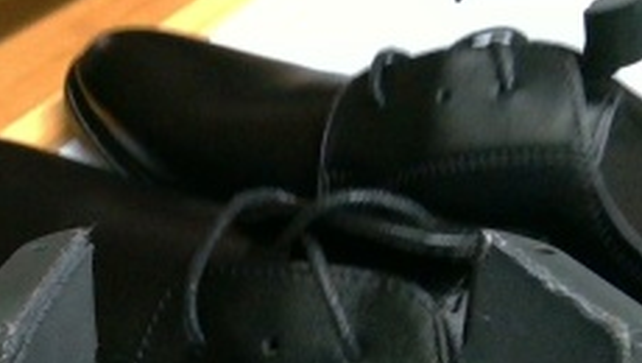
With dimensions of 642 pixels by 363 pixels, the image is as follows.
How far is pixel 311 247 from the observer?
125mm

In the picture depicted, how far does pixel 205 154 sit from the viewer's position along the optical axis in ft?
0.696

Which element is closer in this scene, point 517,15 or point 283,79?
point 283,79

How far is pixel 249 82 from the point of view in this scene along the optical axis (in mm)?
225

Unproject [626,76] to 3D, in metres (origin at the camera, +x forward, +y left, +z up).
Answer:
(0.383, -0.173, 0.059)

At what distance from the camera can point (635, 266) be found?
0.167 meters

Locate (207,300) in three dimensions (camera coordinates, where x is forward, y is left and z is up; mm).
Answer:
(128, 25, -26)

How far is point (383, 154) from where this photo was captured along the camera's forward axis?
0.178m

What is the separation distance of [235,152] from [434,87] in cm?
6.8

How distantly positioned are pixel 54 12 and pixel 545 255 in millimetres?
310

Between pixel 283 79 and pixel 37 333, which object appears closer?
pixel 37 333

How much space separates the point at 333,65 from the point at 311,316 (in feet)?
0.788

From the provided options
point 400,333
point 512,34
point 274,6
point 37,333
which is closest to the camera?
point 37,333

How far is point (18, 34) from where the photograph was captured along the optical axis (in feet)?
0.993

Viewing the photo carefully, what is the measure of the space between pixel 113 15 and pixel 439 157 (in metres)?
0.234

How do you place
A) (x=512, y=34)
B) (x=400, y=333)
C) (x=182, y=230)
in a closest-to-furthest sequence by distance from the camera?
(x=400, y=333)
(x=182, y=230)
(x=512, y=34)

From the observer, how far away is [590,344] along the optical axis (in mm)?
75

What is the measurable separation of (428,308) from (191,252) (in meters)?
0.066

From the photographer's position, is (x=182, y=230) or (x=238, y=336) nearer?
(x=238, y=336)

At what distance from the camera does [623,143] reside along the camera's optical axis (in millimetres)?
217

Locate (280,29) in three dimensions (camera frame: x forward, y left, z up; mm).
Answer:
(356, 25, 87)

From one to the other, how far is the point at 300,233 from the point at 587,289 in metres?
0.064

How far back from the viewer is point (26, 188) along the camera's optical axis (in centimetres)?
16.9
